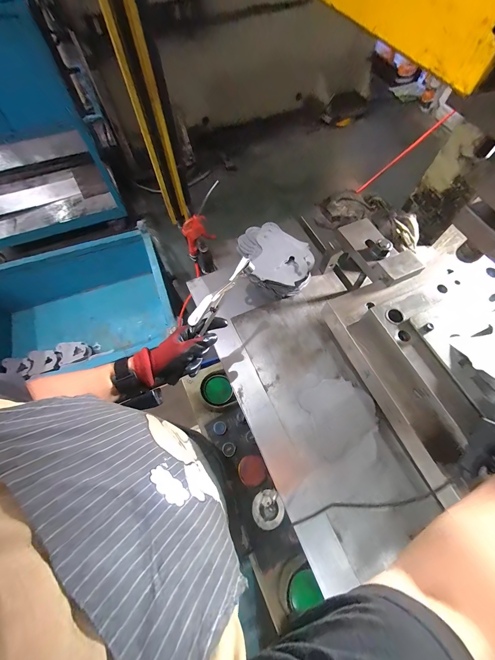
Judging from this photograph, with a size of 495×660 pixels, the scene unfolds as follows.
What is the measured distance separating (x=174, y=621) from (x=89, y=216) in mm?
2424

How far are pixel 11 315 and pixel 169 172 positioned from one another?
1.62m

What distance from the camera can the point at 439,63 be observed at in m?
0.15

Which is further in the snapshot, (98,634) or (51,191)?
(51,191)

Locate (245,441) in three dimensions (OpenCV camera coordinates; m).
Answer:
(-0.004, 0.260, 0.594)

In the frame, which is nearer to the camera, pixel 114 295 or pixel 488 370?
pixel 488 370

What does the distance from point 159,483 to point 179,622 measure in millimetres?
95

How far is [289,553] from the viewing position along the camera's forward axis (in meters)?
0.51

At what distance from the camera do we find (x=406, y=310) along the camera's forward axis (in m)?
0.43

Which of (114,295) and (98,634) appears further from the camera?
(114,295)

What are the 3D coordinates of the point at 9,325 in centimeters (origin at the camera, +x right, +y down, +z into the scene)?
(-150.5, -2.8, 160.7)

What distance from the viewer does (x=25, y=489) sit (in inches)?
7.14

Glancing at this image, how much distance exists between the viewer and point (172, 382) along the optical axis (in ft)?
1.50

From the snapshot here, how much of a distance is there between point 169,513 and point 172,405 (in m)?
0.41

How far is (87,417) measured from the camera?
0.27 m

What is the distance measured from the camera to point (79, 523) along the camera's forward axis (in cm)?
18.8

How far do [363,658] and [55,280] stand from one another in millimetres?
1902

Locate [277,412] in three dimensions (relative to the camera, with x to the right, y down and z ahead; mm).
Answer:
(65, 181, 556)

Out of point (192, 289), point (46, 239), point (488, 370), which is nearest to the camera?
point (488, 370)

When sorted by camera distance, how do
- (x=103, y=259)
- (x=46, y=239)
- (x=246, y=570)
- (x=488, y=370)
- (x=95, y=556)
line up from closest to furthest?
1. (x=95, y=556)
2. (x=488, y=370)
3. (x=246, y=570)
4. (x=103, y=259)
5. (x=46, y=239)

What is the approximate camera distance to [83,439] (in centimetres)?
24.2

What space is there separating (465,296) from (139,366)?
1.882ft

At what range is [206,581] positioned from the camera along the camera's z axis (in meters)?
0.20
